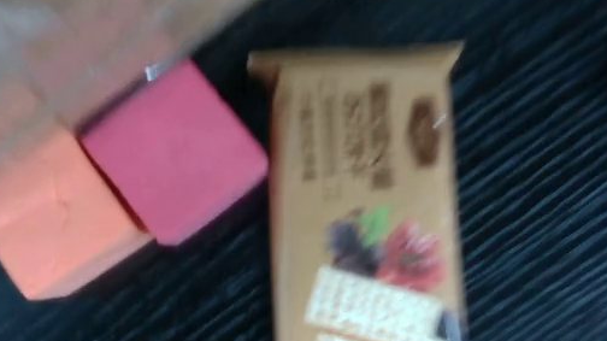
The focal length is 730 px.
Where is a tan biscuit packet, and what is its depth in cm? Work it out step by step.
Position in the image: (370, 307)
Edge pixels: (274, 285), (460, 270)
Apparent span = sqrt((460 - 274)^2 + (285 - 270)^2) = 187 px
Real span: about 5.3 cm
Depth = focal length * real span / apparent span = 730 * 5.3 / 187 = 20.7 cm
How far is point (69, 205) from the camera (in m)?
0.20
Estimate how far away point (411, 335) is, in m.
0.21
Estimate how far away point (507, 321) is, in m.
0.22
